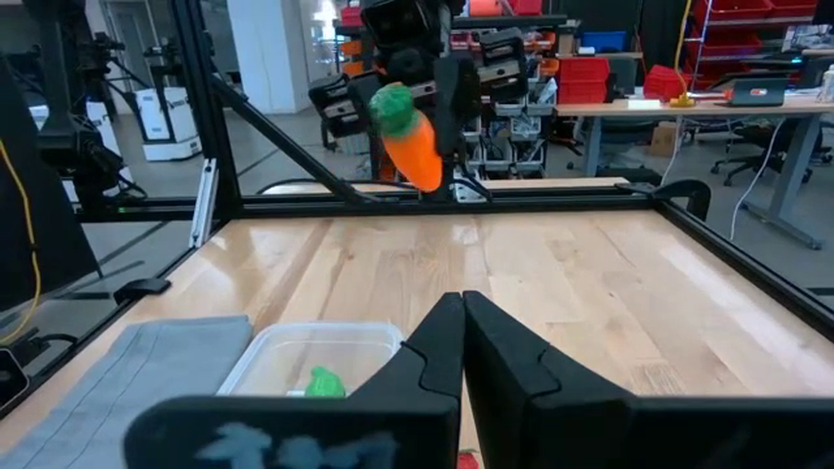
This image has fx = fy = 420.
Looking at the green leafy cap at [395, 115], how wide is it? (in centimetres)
2.6
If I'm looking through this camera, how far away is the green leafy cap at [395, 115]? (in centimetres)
27.5
